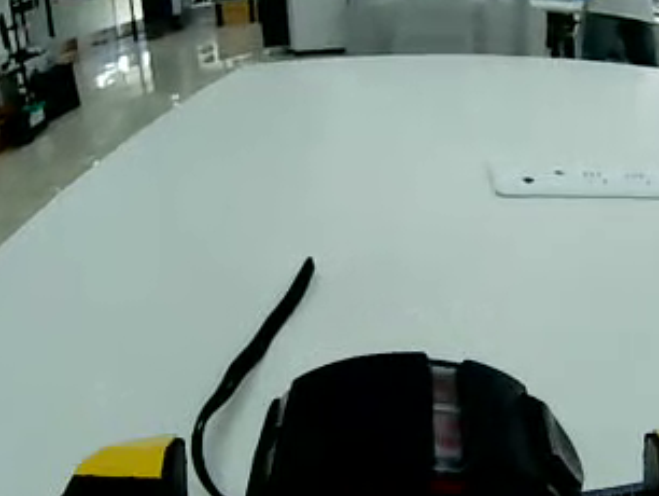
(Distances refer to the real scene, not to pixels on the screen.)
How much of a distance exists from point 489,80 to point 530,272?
47.7 centimetres

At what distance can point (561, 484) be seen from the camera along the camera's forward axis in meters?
0.080

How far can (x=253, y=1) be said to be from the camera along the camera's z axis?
528.5cm

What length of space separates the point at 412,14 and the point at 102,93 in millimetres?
4532

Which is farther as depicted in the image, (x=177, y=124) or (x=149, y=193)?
(x=177, y=124)

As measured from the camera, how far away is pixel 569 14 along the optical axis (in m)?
2.647

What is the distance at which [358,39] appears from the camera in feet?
3.405

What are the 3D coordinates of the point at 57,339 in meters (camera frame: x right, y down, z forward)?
(-0.179, 0.060, 0.253)

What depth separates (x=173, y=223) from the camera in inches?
13.98

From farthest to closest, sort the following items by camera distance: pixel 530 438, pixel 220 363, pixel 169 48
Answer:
pixel 169 48 → pixel 220 363 → pixel 530 438

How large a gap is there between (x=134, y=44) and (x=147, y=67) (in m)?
1.035

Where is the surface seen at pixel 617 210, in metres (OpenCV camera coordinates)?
(0.215, -0.026, 0.294)

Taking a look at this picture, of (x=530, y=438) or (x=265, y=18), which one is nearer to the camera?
(x=530, y=438)

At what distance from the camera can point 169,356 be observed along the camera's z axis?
0.234 metres

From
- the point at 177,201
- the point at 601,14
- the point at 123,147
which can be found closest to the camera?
the point at 177,201

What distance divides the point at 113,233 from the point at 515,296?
1.021 ft

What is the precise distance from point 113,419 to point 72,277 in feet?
0.494

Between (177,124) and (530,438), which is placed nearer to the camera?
(530,438)

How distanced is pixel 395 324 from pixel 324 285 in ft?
0.176

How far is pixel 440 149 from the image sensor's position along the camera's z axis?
1.364 ft

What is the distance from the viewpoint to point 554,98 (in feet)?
1.752

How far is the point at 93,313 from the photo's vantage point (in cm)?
27.1

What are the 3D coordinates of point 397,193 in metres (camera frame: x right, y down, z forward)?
(0.053, -0.043, 0.354)
